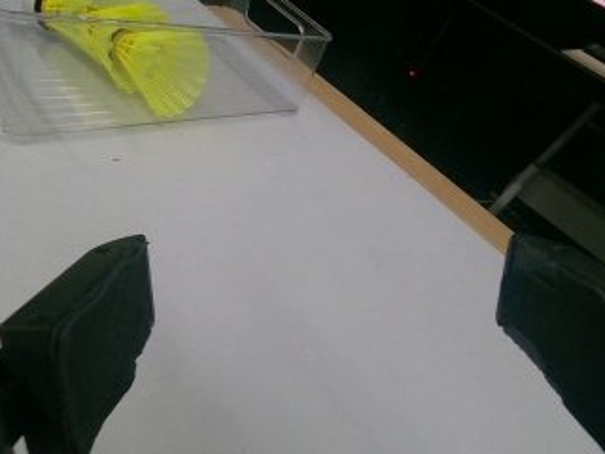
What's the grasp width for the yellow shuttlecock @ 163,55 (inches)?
2.2 inches wide.

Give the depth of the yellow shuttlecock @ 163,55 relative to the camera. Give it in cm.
Maybe 26.7 centimeters.

